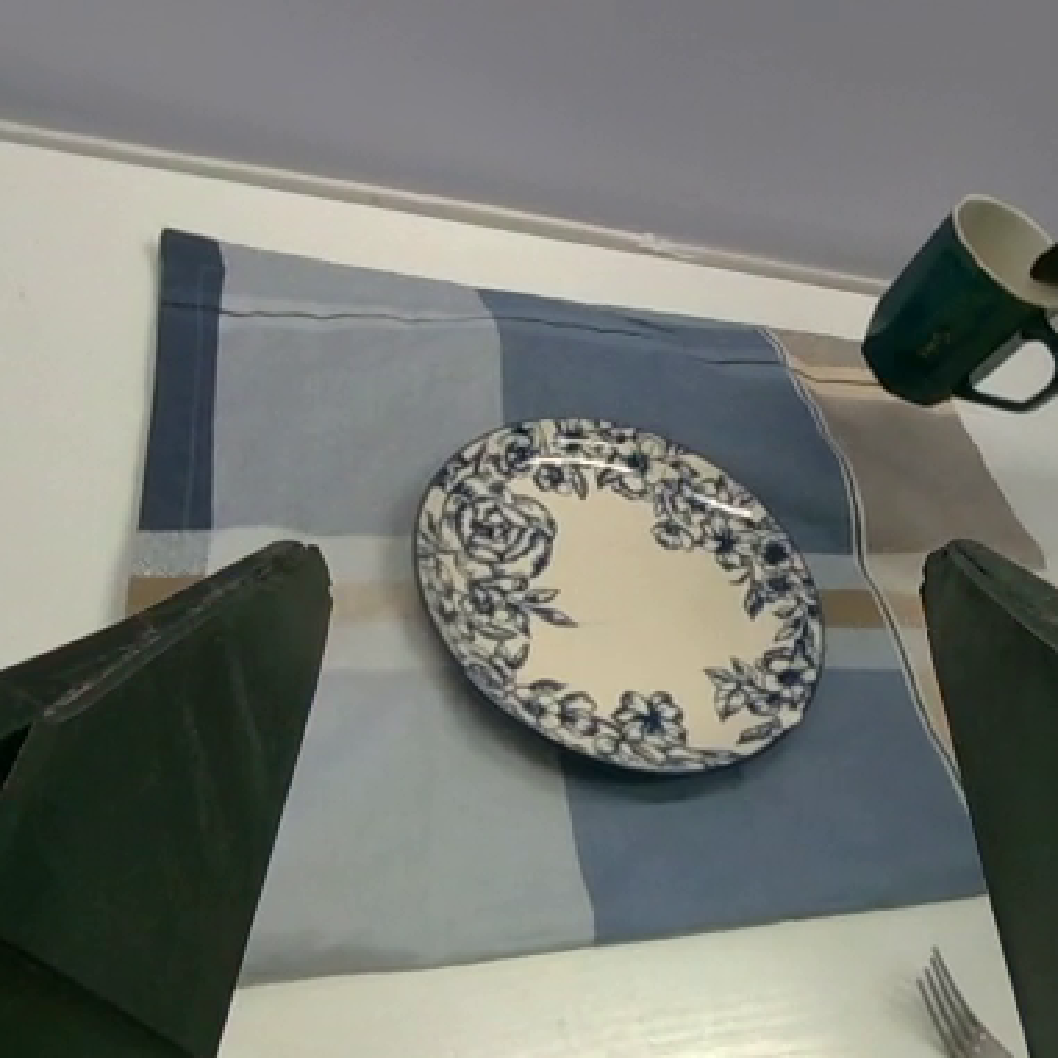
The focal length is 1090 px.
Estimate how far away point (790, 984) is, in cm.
44.6
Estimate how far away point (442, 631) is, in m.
0.482
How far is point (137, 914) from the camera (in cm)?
9.8
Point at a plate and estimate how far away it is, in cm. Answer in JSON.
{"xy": [615, 590], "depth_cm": 55.2}
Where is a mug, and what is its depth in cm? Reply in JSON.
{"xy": [967, 304], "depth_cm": 58.9}
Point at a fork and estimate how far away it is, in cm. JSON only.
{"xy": [959, 1026], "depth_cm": 45.9}
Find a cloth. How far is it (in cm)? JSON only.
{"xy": [317, 387], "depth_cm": 57.2}
